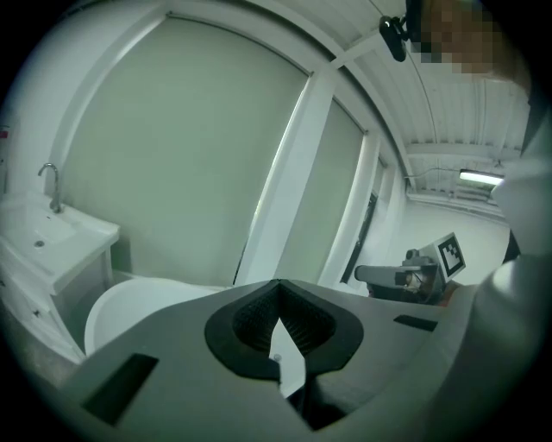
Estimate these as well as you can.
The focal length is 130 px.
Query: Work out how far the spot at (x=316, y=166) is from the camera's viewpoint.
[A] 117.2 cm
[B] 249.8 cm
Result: A
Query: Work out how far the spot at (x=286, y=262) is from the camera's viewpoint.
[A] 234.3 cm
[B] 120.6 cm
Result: B
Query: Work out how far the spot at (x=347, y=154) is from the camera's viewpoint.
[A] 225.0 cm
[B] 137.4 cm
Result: B
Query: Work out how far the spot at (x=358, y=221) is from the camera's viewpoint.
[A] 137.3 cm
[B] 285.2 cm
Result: A
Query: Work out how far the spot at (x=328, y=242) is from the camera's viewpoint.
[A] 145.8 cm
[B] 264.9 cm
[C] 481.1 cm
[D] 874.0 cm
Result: A
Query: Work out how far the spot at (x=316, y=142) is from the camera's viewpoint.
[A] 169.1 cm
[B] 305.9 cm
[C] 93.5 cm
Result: C
